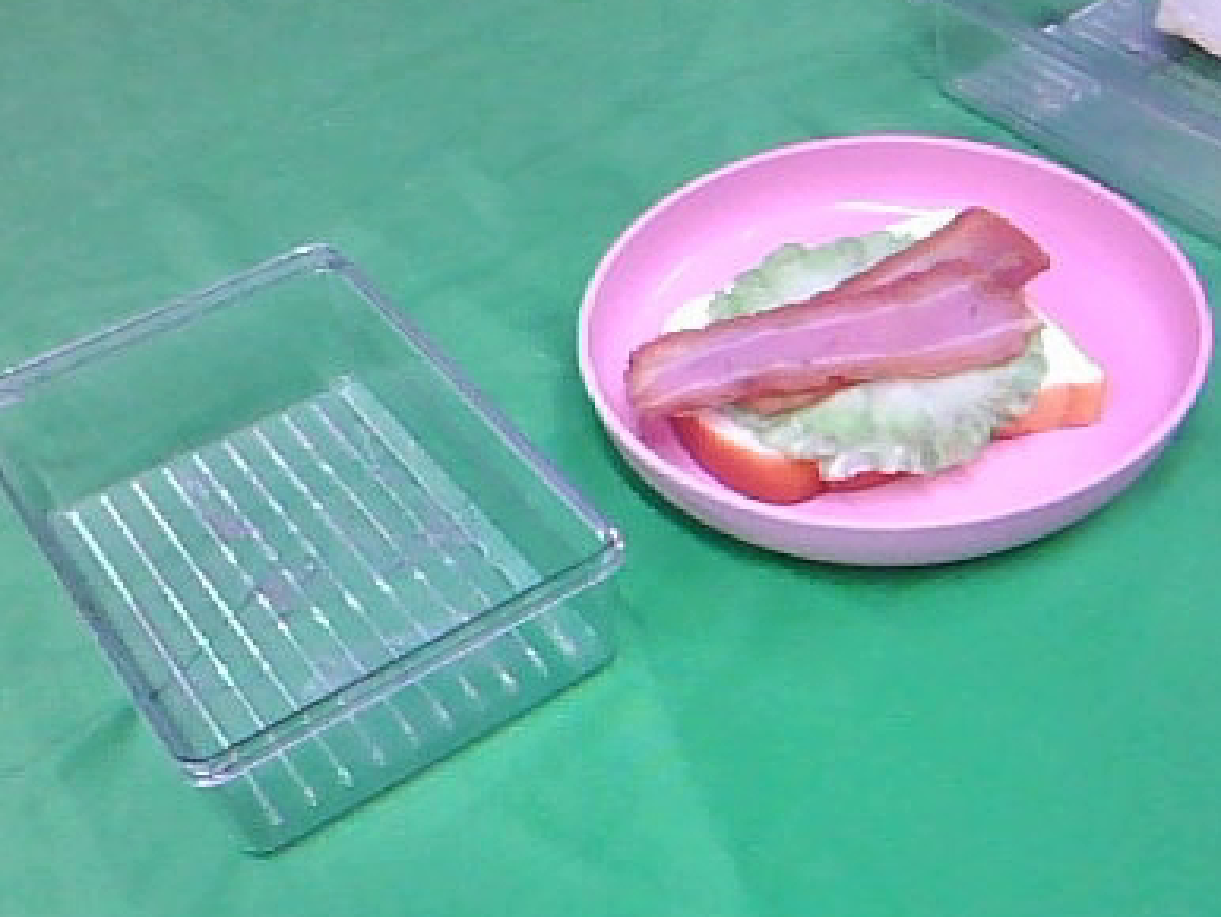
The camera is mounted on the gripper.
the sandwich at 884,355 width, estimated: 0.14 m.
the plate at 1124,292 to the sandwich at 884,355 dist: 0.10 m.
